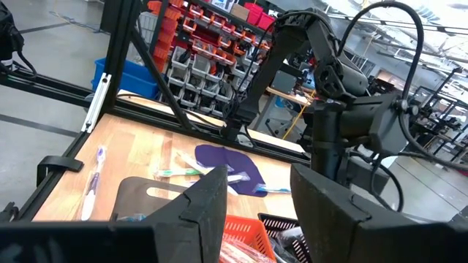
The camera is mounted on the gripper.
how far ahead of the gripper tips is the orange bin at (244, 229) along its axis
238 millimeters.
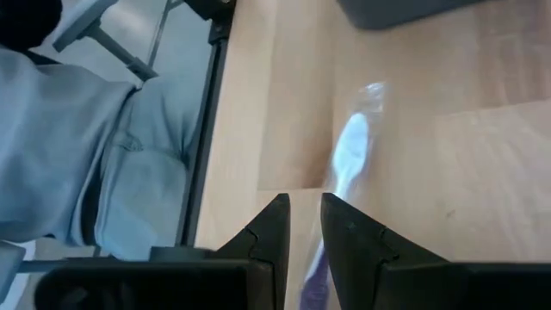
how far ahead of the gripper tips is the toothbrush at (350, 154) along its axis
35 millimeters.
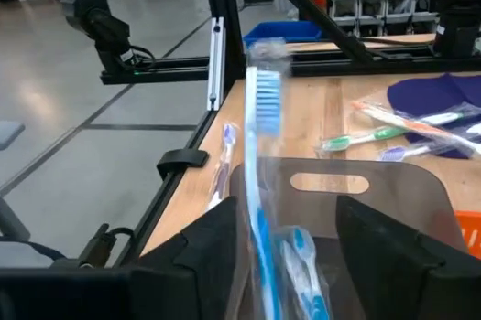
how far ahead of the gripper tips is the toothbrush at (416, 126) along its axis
238 millimeters.
